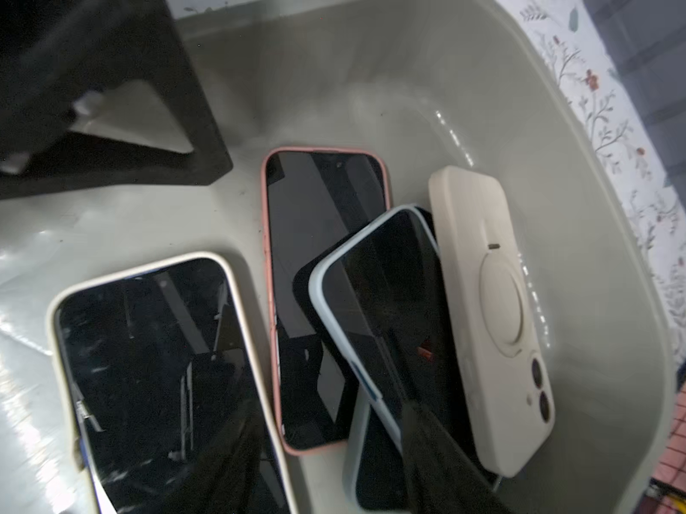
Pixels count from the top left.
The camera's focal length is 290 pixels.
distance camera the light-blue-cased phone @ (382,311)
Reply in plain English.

About 138 millimetres from the camera.

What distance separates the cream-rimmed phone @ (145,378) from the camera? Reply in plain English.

It's 125 millimetres away.

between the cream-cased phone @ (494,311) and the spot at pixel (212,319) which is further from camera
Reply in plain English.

The cream-cased phone @ (494,311) is farther.

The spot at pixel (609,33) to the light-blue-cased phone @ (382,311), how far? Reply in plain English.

386 millimetres or so.

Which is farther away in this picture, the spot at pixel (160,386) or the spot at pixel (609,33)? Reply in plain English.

That would be the spot at pixel (609,33).

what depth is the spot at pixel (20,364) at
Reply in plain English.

About 121 millimetres.

